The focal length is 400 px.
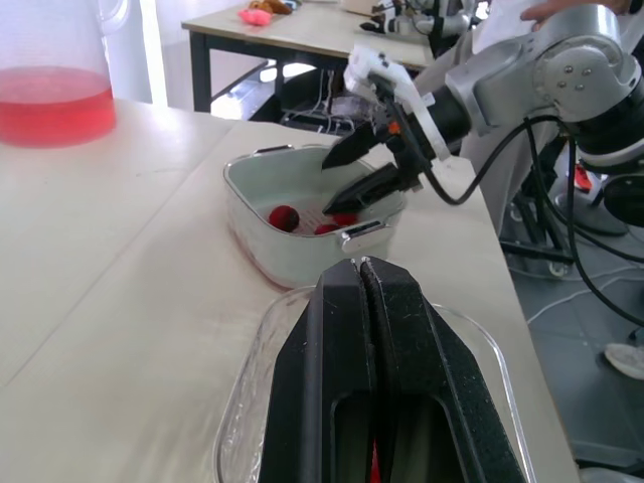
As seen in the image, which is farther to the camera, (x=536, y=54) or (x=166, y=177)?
(x=166, y=177)

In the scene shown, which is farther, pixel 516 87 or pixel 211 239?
pixel 211 239

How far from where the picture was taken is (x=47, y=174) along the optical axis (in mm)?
477

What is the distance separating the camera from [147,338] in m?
0.304

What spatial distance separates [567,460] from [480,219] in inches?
11.70

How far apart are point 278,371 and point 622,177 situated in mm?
345

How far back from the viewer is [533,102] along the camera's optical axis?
28.1cm

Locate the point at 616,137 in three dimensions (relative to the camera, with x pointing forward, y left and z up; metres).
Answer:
(0.280, -0.209, 0.076)

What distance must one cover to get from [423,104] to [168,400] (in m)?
0.276

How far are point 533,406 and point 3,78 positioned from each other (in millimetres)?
653

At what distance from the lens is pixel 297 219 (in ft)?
1.334

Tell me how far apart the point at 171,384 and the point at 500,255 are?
1.203 ft

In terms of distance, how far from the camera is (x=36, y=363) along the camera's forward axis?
0.277m

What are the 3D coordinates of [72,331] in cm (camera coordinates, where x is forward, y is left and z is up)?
(30.2, 19.3, -6.8)

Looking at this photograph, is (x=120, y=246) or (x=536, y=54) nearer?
(x=536, y=54)

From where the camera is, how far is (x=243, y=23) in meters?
1.262

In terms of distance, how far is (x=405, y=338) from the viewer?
62 mm

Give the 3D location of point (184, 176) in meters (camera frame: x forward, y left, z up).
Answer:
(0.502, 0.177, 0.085)

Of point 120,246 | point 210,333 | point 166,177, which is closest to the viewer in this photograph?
point 210,333

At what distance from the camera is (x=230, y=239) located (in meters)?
0.407

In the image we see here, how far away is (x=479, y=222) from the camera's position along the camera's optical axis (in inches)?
19.63

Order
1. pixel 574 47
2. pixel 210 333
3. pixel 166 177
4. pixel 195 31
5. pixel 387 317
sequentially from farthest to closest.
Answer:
1. pixel 195 31
2. pixel 166 177
3. pixel 210 333
4. pixel 574 47
5. pixel 387 317

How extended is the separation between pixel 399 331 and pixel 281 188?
397mm
